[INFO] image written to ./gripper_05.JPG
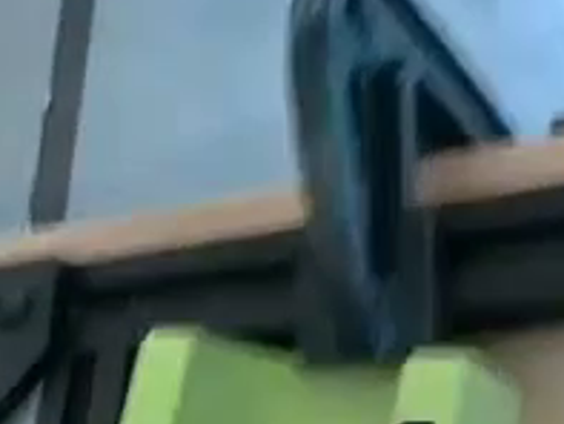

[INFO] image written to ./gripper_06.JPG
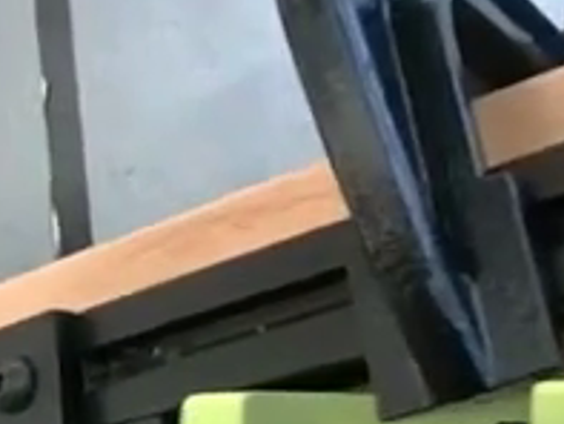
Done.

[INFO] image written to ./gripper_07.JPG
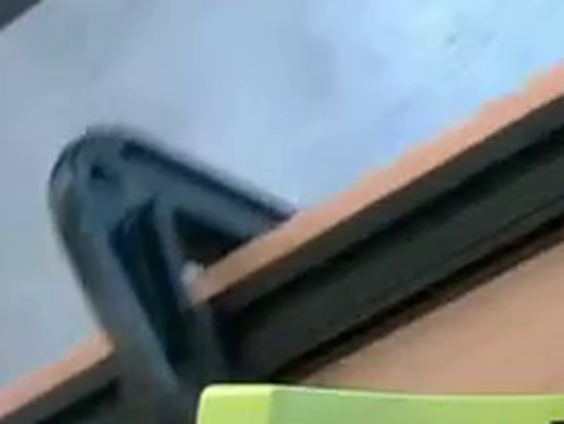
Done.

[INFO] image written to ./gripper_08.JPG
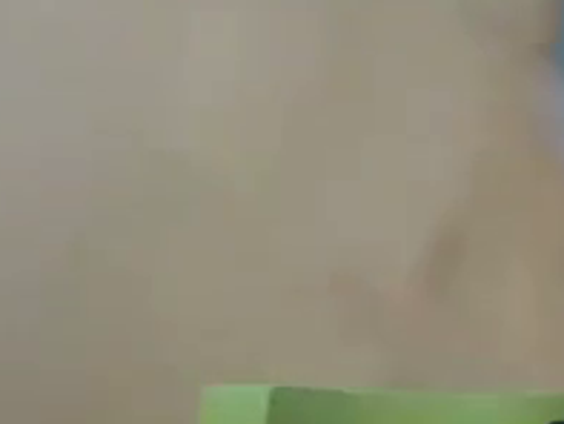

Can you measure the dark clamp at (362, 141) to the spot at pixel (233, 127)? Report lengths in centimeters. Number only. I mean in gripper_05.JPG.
127.6
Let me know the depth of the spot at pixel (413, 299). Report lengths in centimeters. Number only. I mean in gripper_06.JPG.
11.0
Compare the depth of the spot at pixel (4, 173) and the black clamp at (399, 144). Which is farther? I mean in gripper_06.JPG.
spot at pixel (4, 173)
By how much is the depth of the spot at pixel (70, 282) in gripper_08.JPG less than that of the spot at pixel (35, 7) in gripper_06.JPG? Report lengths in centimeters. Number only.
141.2
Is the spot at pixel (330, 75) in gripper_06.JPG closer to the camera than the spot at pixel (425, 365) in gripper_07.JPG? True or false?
True.
